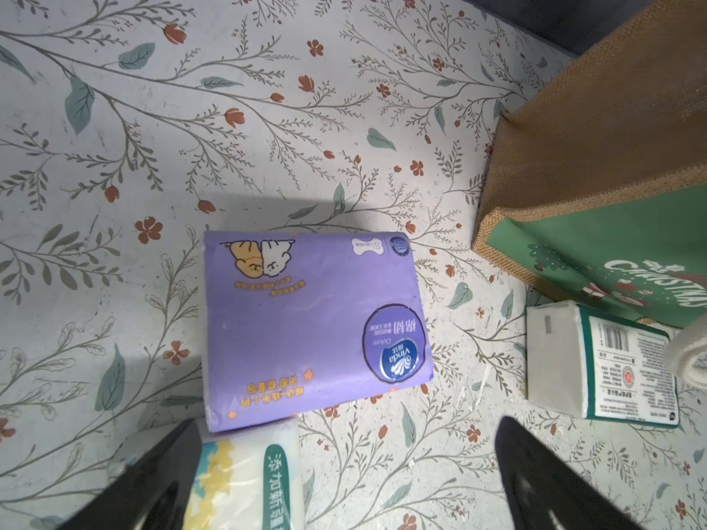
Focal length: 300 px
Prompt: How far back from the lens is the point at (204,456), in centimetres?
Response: About 13.9 centimetres from the camera.

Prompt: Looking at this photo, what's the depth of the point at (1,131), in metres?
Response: Around 0.177 metres.

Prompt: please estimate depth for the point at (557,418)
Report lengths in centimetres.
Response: Roughly 30.8 centimetres from the viewpoint.

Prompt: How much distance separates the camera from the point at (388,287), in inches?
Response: Estimated at 7.5 inches.

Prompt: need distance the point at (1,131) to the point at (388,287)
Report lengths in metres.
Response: About 0.255 metres, straight-line.

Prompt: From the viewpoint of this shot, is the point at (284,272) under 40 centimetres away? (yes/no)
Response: Yes

